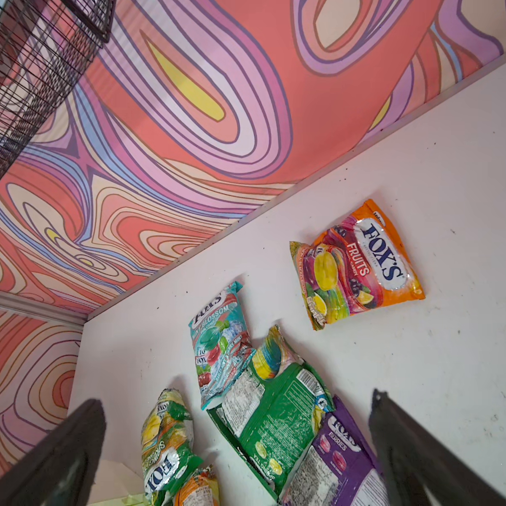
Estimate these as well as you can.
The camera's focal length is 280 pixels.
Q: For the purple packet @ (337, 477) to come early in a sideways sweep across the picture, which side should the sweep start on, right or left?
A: right
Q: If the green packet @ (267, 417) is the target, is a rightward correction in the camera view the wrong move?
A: no
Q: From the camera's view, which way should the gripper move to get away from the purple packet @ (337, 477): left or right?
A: left
